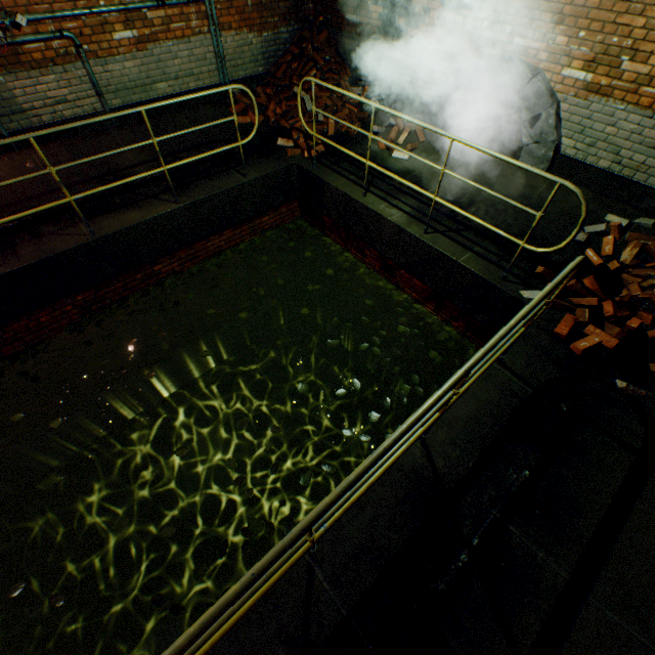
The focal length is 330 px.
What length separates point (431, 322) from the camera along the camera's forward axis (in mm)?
5543

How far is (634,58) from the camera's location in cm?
383

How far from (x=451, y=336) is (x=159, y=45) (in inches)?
271

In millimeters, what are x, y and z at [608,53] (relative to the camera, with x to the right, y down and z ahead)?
(3399, -3313, 3963)

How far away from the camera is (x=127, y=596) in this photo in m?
6.12

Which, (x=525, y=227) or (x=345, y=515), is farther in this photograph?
(x=525, y=227)

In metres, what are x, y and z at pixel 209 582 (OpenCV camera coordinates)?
(-2.18, 4.72, 6.05)

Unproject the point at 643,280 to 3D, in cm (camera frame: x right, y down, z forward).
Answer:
(368, -54, 381)

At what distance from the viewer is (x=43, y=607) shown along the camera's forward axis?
19.7 ft

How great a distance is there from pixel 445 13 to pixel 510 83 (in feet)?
5.15

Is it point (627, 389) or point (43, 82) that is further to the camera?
point (43, 82)

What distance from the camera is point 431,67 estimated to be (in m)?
5.57

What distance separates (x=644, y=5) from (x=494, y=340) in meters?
4.65

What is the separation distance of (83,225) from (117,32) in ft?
10.4

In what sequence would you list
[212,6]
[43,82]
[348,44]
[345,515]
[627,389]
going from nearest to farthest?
[345,515] < [627,389] < [43,82] < [212,6] < [348,44]

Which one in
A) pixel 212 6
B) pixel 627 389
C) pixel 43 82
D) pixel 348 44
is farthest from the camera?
pixel 348 44

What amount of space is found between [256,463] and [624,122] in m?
8.65

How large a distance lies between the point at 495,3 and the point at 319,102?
10.5 ft

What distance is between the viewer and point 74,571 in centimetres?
631

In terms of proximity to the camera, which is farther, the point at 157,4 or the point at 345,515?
the point at 157,4

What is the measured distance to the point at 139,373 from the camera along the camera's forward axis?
22.1 ft

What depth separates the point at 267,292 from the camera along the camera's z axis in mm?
7844

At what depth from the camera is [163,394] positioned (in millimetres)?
7605
